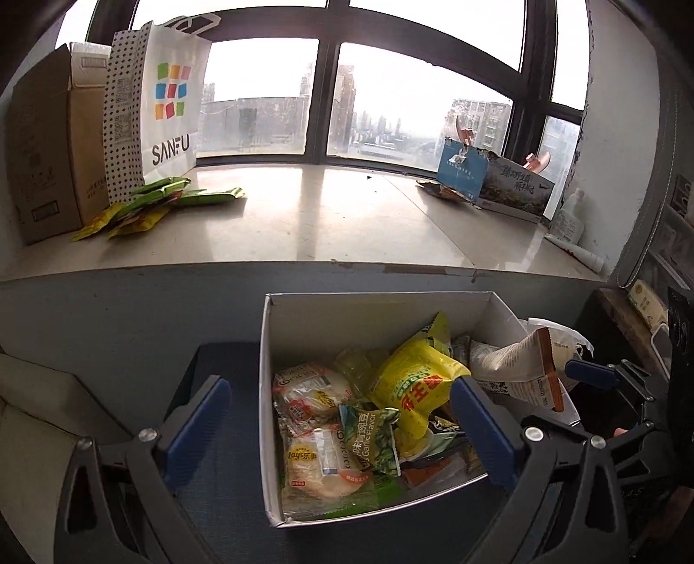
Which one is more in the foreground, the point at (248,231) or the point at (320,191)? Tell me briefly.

The point at (248,231), by the look of it.

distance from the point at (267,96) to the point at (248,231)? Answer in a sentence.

The distance is about 21.9 inches.

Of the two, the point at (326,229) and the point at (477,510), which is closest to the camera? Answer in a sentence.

The nearer one is the point at (477,510).

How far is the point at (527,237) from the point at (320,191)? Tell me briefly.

Just about 19.6 inches.

